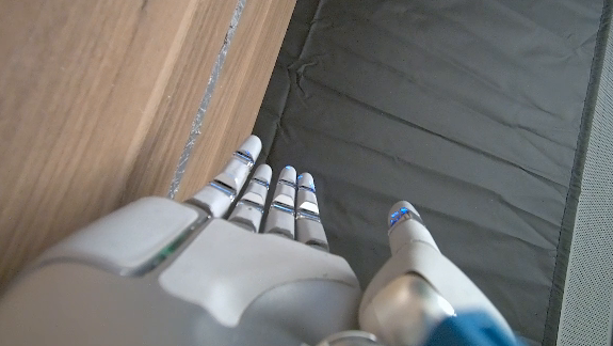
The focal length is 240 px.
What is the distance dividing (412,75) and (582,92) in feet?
1.632

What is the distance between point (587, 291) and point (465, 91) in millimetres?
552

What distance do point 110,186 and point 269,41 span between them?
364mm

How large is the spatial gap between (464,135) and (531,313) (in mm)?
425

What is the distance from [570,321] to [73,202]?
0.935 metres

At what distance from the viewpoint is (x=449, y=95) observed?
1.920 ft

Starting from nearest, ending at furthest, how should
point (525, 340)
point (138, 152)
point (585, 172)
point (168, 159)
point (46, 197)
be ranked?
point (46, 197) < point (138, 152) < point (168, 159) < point (525, 340) < point (585, 172)

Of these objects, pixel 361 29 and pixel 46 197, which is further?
pixel 361 29

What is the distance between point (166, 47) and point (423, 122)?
550mm

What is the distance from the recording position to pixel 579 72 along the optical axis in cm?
62.9

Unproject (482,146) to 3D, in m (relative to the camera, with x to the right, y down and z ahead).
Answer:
(0.441, -0.060, 0.577)

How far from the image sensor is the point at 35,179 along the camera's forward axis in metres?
0.121

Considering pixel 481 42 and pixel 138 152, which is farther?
pixel 481 42

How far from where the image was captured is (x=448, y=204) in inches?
21.71

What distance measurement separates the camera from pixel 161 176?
229mm

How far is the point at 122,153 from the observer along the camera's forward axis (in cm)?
17.1

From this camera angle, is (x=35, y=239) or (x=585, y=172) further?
(x=585, y=172)

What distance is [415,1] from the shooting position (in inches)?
23.81

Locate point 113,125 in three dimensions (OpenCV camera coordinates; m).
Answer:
(-0.120, -0.027, 0.156)

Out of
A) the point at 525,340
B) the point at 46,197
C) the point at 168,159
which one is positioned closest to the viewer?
the point at 46,197

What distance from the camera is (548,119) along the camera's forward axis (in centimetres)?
60.3

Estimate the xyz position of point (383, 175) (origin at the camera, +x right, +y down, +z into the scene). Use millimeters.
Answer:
(180, 6, 546)

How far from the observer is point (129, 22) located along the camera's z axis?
145 mm
